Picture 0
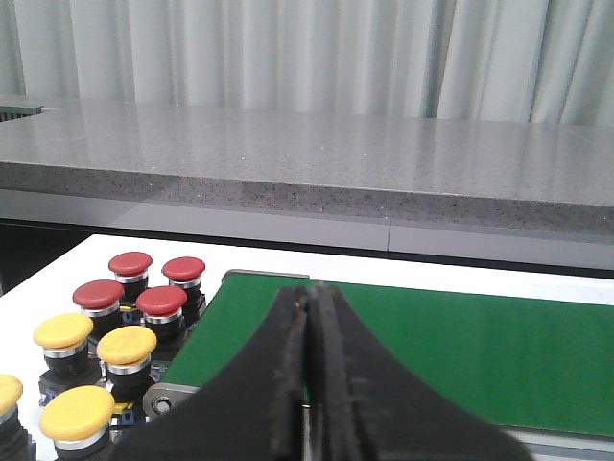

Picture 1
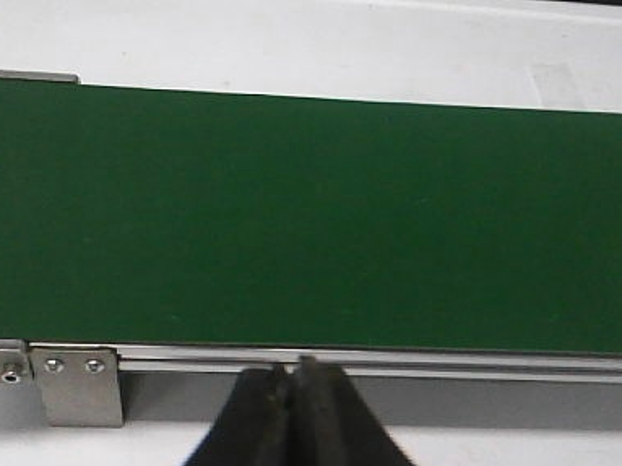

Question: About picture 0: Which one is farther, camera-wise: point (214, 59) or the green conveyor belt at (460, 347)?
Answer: point (214, 59)

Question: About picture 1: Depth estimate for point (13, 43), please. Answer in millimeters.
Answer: 512

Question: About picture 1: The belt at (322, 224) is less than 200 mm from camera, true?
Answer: no

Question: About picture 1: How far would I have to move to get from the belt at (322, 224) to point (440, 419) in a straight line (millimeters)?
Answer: 113

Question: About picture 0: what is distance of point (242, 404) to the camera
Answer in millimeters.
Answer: 65

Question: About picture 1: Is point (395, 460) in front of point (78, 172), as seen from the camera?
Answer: yes

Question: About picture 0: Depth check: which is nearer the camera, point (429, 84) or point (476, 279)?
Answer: point (476, 279)

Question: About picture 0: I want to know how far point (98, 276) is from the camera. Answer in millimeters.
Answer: 557

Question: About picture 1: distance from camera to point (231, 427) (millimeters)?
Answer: 99

